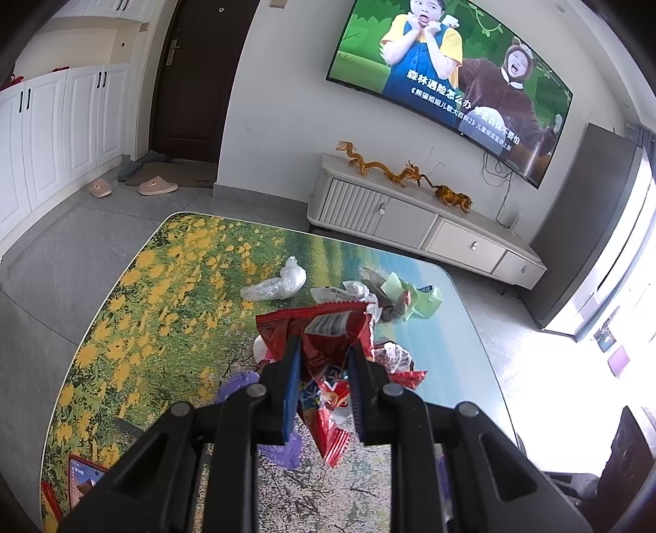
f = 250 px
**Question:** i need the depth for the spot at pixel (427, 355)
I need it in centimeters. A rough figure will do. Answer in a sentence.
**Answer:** Looking through the camera, the spot at pixel (427, 355) is about 32 cm away.

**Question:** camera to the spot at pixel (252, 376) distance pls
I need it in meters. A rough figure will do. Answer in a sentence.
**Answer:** The spot at pixel (252, 376) is at a depth of 0.19 m.

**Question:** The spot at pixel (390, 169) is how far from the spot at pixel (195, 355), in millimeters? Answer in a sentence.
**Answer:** The estimated distance from the spot at pixel (390, 169) to the spot at pixel (195, 355) is 1363 mm.

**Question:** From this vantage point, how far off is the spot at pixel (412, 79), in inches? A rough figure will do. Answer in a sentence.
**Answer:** The spot at pixel (412, 79) appears at a camera distance of 36 in.

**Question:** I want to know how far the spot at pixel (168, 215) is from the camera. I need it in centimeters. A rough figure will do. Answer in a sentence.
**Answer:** The range from the camera to the spot at pixel (168, 215) is 116 cm.

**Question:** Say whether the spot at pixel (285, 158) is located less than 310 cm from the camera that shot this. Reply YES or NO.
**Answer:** YES

